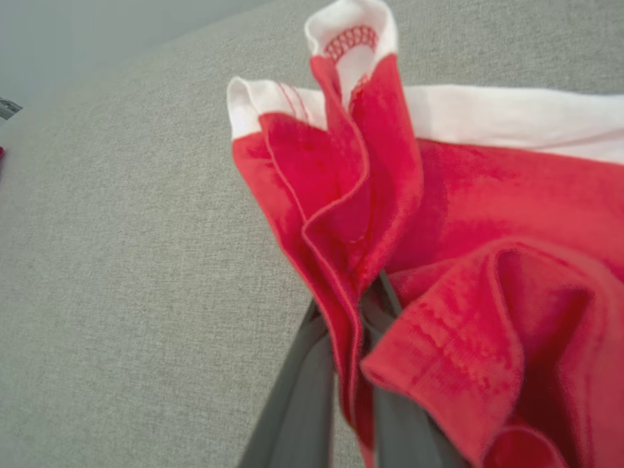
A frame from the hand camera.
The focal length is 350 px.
### What's the camera depth reading for the spot at (74, 454)?
Looks like 0.211 m.

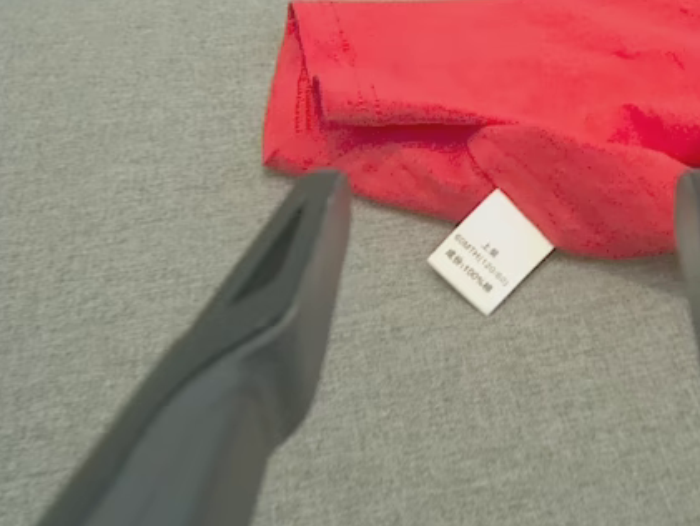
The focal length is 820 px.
### What's the camera depth reading for the spot at (431, 443)?
Looks like 0.218 m.

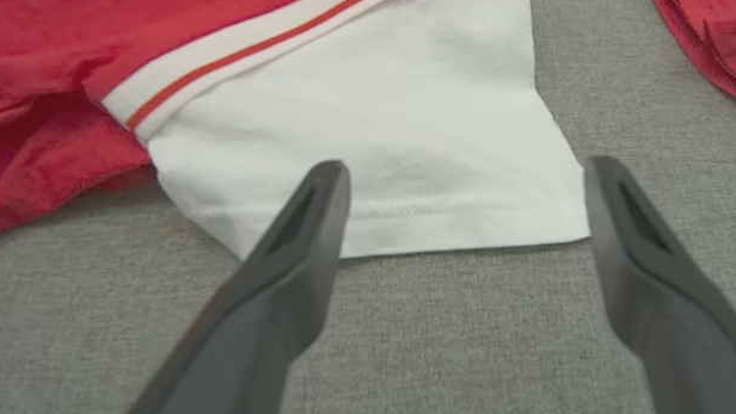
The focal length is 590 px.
### What's the camera depth reading for the spot at (520, 124)?
Looks like 0.205 m.

